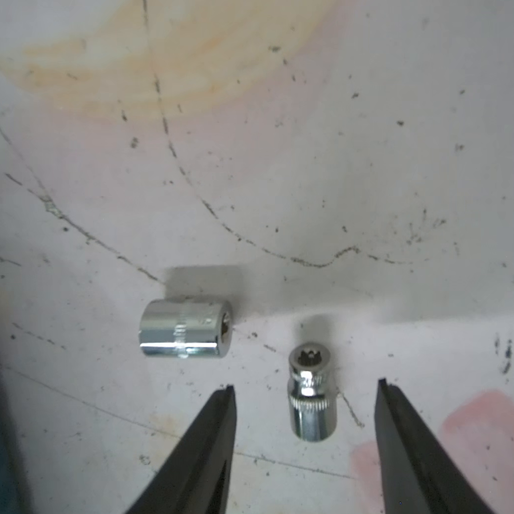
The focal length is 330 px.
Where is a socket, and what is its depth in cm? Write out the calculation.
Location: (309, 400)
Edge pixels: (287, 394), (338, 389)
Size in pixels = √((338 − 287)² + (394 − 389)²) = 51 px
Real size ≈ 1.7 cm
Depth = focal length × real size ÷ size in pixels = 330 × 1.7 ÷ 51 = 11.0 cm
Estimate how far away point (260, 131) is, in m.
0.105
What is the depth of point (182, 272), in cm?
11.8
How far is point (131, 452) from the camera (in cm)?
13.9
